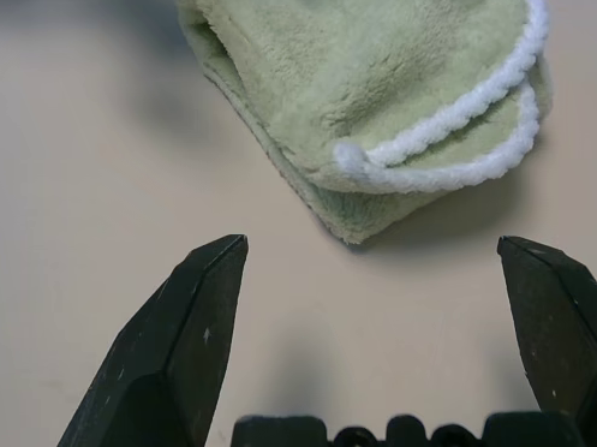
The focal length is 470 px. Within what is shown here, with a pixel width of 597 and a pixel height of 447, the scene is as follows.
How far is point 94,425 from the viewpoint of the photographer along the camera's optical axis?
0.069m

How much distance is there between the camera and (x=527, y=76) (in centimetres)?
18.2

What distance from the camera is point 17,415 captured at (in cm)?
14.8

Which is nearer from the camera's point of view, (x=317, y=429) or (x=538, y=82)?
(x=317, y=429)

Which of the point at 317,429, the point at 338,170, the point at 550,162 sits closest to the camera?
the point at 317,429

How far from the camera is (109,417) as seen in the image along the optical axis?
69 mm

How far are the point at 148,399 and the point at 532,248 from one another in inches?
3.50

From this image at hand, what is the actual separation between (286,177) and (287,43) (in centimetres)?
5.4

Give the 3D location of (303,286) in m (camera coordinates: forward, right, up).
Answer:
(0.177, 0.002, -0.023)

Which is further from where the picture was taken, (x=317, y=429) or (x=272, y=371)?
(x=272, y=371)

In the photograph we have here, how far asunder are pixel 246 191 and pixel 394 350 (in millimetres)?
87

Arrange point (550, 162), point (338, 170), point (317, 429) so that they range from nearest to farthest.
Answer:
point (317, 429), point (338, 170), point (550, 162)

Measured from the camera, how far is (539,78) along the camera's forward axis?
189 mm

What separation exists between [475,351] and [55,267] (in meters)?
0.154

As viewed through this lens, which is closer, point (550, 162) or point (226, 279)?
point (226, 279)

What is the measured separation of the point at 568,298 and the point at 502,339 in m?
0.086

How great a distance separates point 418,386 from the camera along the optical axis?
0.158 meters

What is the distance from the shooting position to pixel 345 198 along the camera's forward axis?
0.584 ft

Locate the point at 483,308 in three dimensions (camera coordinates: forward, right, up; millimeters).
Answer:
(173, 69, -32)

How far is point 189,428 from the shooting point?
0.086 meters

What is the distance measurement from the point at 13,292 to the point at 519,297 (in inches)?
6.46

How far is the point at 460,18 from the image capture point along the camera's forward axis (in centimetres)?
18.5

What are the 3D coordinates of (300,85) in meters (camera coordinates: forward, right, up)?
(0.182, 0.001, 0.053)
